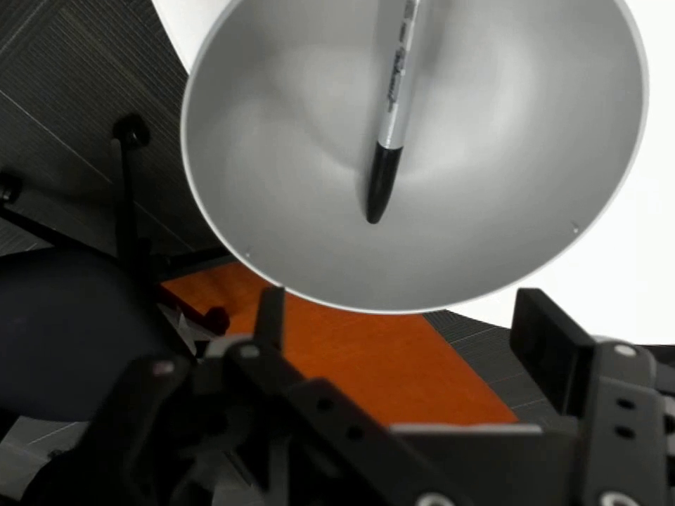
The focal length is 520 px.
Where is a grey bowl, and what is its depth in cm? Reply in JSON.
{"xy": [531, 97], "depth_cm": 22.6}
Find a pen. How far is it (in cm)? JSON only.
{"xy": [397, 107], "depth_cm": 24.2}
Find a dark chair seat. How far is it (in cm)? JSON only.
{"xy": [37, 320], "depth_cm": 85.6}
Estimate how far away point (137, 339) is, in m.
0.87
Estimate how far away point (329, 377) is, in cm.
156.9
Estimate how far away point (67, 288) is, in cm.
79.7
